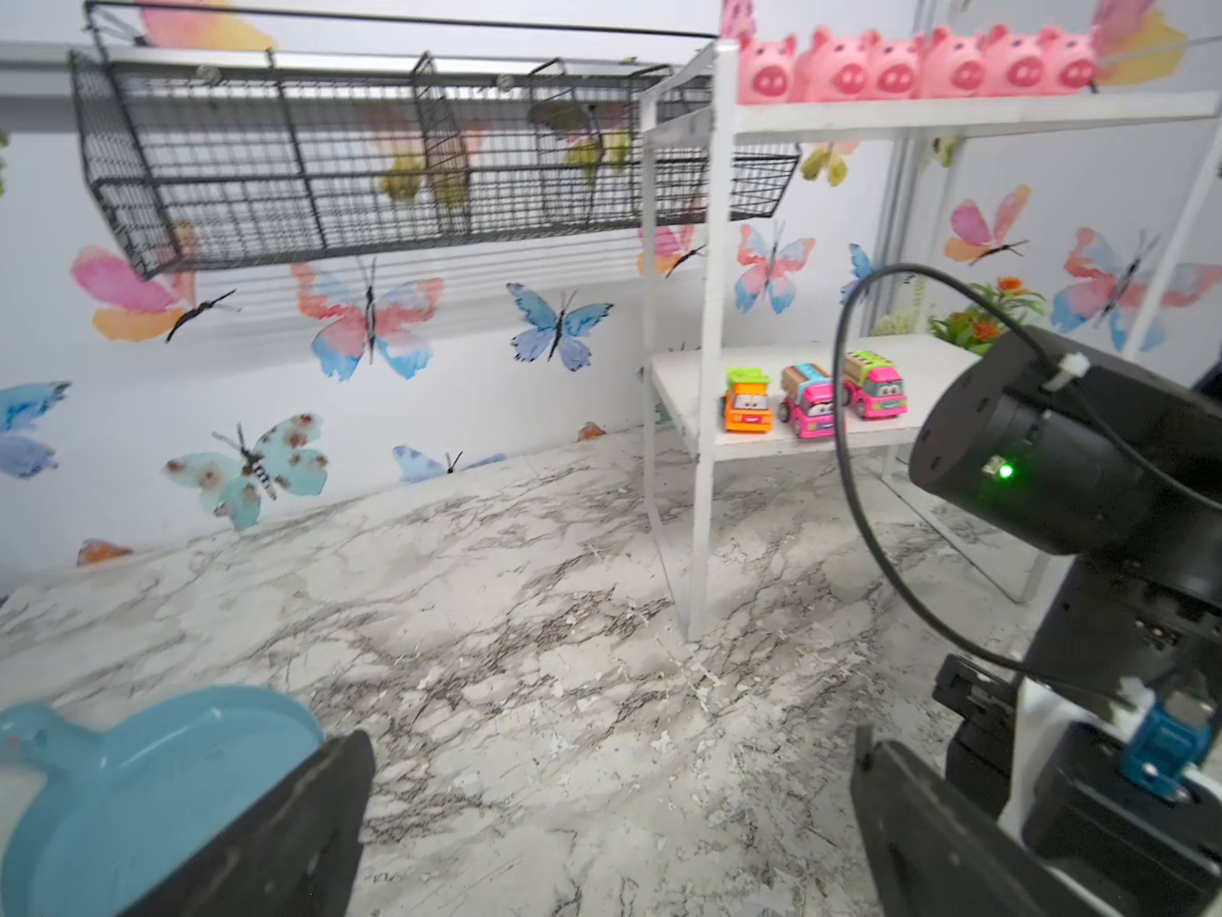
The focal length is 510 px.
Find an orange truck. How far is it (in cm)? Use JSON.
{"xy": [747, 403], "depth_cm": 32.7}
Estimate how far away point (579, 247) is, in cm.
61.7
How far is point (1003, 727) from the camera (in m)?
0.18
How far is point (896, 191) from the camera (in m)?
0.77
